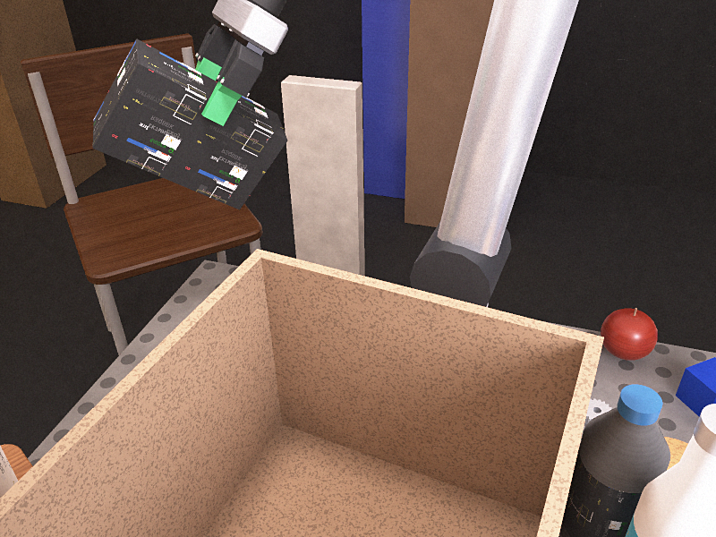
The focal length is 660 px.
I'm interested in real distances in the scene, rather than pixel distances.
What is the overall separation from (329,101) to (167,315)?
1150mm

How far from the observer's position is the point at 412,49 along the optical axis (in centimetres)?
216.3

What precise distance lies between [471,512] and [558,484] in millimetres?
253

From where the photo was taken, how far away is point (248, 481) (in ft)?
2.119

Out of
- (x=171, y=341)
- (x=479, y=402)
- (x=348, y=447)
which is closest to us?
(x=171, y=341)

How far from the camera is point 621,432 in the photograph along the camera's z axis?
504mm

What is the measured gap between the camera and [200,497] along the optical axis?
57.7 cm

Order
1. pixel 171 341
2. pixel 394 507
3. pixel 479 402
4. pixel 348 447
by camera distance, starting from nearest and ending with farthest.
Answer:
pixel 171 341, pixel 479 402, pixel 394 507, pixel 348 447

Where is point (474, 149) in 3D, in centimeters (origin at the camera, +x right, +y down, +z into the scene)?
(10.3, -10.5, 57.7)

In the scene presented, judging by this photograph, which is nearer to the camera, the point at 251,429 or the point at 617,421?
the point at 617,421

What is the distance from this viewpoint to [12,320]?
2116mm

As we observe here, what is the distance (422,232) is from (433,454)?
1.911 metres

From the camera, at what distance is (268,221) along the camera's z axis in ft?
8.488

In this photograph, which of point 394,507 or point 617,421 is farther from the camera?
point 394,507

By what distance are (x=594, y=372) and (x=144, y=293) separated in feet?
6.486

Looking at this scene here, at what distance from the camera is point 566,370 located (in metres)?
0.504

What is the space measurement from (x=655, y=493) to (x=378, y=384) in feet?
0.805

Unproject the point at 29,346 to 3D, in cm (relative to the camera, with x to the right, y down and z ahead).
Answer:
(-100.8, 24.0, 201.3)

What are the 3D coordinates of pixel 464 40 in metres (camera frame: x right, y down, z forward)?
(0.341, -0.726, 2.094)

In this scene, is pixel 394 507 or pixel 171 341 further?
pixel 394 507

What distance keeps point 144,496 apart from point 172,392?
0.266ft

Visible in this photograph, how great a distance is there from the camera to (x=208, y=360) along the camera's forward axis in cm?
53.8

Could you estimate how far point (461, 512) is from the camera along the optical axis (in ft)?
2.015
